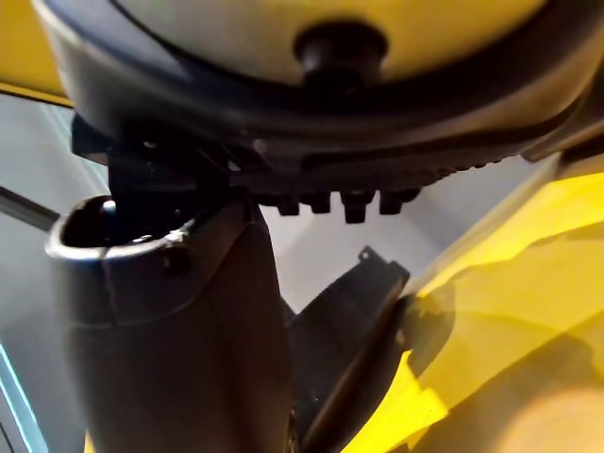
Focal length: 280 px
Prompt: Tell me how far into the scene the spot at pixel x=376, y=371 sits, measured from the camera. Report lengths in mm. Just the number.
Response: 106

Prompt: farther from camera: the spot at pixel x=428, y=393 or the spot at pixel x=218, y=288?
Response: spot at pixel x=428, y=393

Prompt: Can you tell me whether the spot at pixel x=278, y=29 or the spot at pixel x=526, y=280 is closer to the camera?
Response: spot at pixel x=278, y=29

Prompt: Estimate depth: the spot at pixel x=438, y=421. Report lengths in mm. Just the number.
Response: 127

